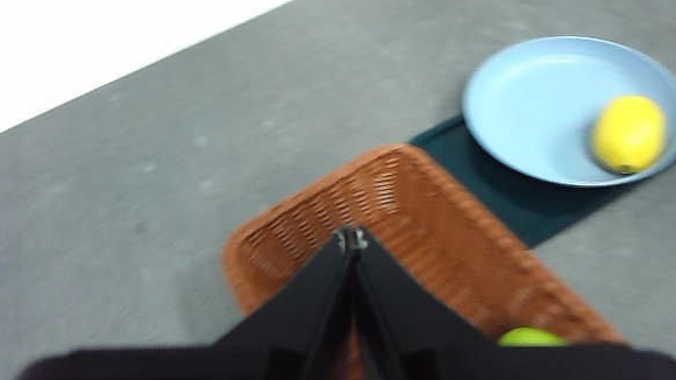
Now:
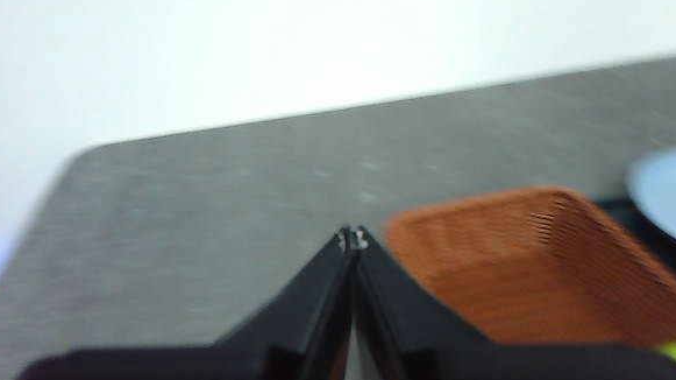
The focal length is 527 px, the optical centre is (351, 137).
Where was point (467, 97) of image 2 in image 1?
[291, 13]
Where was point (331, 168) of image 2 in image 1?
[159, 155]
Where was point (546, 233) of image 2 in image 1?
[389, 192]
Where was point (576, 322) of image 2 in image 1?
[429, 287]
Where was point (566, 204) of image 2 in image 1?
[402, 162]
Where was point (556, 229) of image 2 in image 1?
[398, 187]
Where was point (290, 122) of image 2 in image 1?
[99, 100]
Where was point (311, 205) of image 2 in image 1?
[146, 215]
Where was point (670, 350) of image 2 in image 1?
[508, 340]
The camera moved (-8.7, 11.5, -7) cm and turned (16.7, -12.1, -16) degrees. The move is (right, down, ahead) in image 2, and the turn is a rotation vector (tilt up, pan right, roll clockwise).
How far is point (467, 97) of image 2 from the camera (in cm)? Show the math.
In image 1: (291, 13)
Lens distortion: small
Without the rotation = (291, 13) rotated by (-16.7, 12.1, 16) degrees = (417, 171)
Shift in y = 171 - 97 = 74 px
Pixels from centre = 171 - 137 = 34 px
Depth = (focal length · move down - pixels from centre · move ahead) / shift = (527 · 11.5 - 34 · (-7)) / 74 = (6060.5 - (-238)) / 74 = 6298.5 / 74 = 85.1 cm
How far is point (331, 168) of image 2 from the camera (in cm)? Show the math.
In image 1: (159, 155)
Lens distortion: small
Without the rotation = (159, 155) rotated by (-16.7, 12.1, 16) degrees = (253, 269)
Shift in y = 269 - 168 = 101 px
Pixels from centre = 269 - 137 = 132 px
Depth = (focal length · move down - pixels from centre · move ahead) / shift = (527 · 11.5 - 132 · (-7)) / 101 = (6060.5 - (-924)) / 101 = 6984.5 / 101 = 69.2 cm
